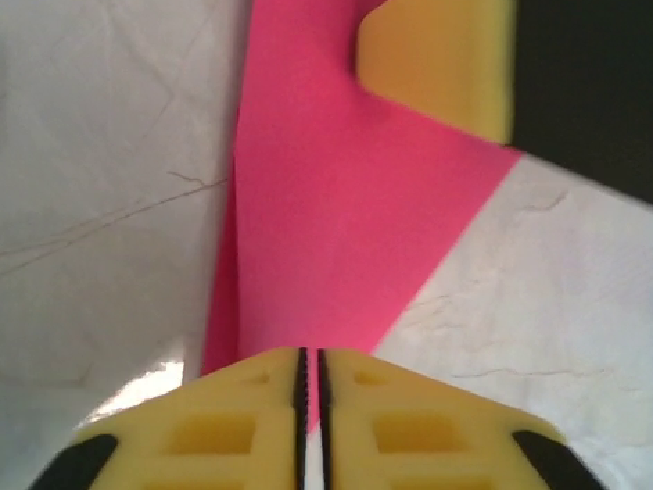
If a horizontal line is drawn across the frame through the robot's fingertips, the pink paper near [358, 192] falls above it.
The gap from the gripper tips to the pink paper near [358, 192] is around 0.045 m.
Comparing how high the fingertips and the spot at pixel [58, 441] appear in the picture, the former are higher.
